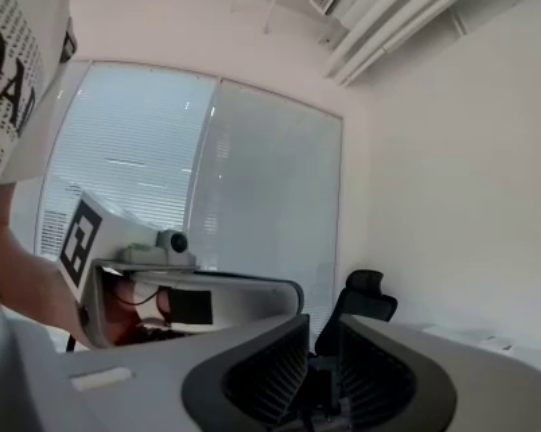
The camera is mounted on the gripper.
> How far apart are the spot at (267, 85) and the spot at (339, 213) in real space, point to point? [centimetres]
roughly 119.8 cm
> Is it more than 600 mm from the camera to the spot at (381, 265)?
yes
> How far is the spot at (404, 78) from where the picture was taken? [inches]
roughly 49.4 in
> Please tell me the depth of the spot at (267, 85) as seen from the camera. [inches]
roughly 59.0 in
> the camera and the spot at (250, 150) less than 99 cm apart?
no
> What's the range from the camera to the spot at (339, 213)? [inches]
roughly 61.4 in
